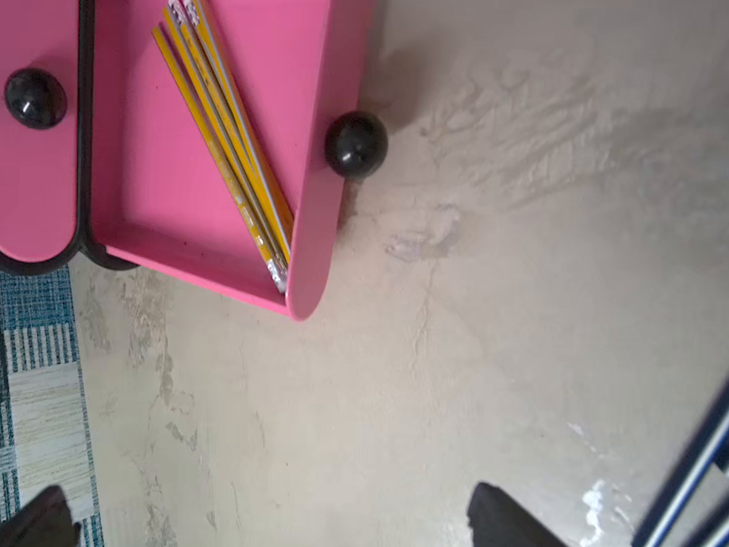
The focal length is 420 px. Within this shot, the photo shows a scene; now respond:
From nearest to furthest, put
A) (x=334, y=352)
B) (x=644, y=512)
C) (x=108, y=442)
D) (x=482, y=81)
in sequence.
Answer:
(x=644, y=512) → (x=482, y=81) → (x=334, y=352) → (x=108, y=442)

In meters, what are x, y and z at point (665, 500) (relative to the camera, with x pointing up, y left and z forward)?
(-0.081, -0.111, 0.190)

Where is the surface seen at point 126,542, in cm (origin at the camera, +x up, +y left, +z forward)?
(-36.8, 34.4, 54.2)

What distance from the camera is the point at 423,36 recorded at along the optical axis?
0.237 metres

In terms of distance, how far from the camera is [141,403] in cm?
48.5

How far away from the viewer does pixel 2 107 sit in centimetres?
19.3

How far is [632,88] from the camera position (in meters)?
0.189

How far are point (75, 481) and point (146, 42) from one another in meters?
0.720

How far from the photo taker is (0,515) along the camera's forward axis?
55.2 centimetres

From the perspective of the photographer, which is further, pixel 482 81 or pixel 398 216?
pixel 398 216

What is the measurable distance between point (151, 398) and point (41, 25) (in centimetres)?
38.9

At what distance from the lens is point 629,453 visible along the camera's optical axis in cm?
19.6

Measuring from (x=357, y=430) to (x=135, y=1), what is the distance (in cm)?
31.2

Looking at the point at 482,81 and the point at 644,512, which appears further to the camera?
the point at 482,81

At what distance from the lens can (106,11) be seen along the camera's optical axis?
0.244 meters

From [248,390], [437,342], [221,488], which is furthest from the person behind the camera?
[221,488]

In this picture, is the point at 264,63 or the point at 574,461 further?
the point at 264,63

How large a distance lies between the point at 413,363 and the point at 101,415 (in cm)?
56.9

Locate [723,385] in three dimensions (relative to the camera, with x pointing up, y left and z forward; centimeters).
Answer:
(-3.7, -12.2, 18.0)

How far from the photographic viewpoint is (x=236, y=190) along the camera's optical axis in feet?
0.802

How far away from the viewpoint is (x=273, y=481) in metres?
0.332

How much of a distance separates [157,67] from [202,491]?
1.216 ft

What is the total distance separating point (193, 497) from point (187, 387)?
11.1 centimetres
